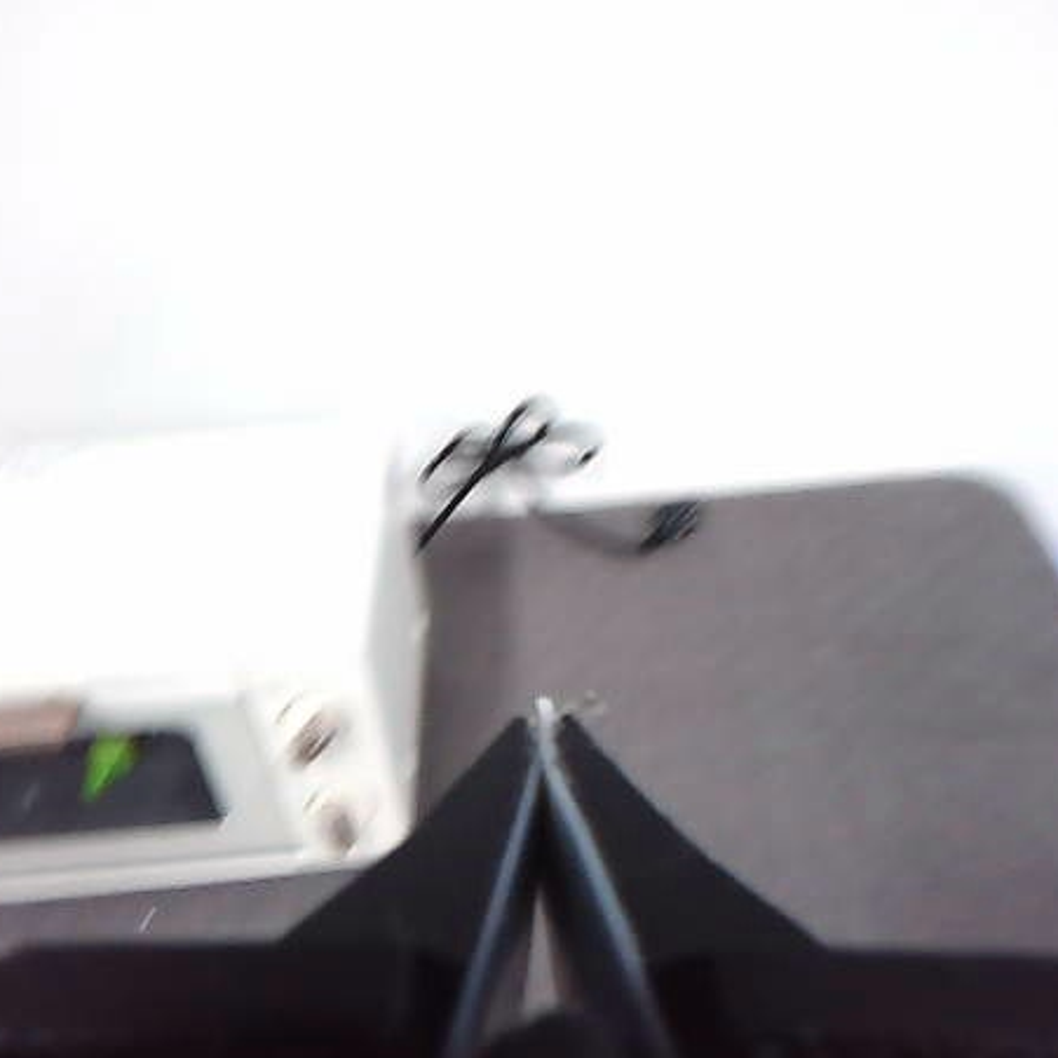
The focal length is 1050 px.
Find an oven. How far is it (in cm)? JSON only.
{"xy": [106, 655], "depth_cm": 54.5}
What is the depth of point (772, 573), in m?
0.88
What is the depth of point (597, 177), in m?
0.77
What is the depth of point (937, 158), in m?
0.78
